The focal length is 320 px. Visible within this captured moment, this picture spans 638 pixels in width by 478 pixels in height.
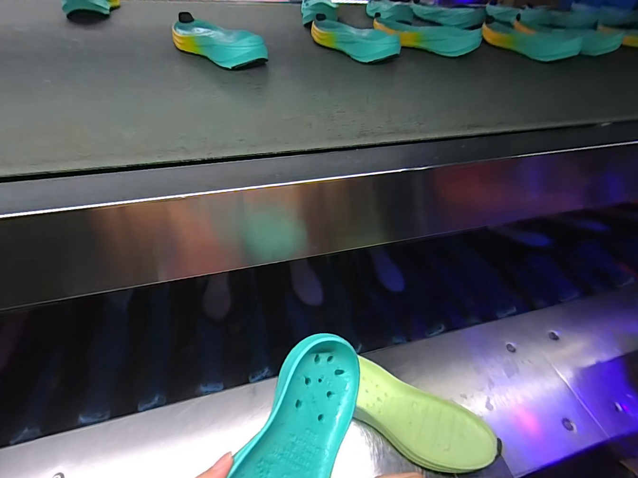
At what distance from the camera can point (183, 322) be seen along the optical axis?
26.68 inches

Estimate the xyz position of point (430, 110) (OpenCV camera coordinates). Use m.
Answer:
(0.139, -0.159, 0.393)

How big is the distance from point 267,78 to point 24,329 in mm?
642

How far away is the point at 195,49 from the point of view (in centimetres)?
46.7

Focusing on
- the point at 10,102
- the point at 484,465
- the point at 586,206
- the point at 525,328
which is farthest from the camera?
the point at 586,206

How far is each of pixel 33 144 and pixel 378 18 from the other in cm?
62.9

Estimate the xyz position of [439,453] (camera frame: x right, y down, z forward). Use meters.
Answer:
(0.182, 0.323, 0.478)

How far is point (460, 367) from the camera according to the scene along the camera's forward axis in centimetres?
59.5

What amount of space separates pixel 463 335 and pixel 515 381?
0.11m

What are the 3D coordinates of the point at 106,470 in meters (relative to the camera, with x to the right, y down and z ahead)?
(-0.304, 0.331, 0.453)

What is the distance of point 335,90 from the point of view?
422 millimetres

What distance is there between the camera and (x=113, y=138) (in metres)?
0.29

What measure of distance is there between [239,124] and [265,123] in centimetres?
2.7

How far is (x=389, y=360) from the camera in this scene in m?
0.60

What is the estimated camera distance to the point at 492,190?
0.79 meters

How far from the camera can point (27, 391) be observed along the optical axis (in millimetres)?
550

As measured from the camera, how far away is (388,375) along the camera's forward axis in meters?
0.54

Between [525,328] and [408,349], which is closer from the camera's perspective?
[408,349]

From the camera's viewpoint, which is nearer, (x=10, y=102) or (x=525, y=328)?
(x=10, y=102)

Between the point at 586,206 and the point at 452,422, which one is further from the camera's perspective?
the point at 586,206

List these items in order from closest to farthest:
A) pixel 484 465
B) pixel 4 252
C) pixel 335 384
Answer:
pixel 335 384, pixel 484 465, pixel 4 252

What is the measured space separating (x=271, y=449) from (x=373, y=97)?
0.40 meters

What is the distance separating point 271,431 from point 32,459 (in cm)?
45.3
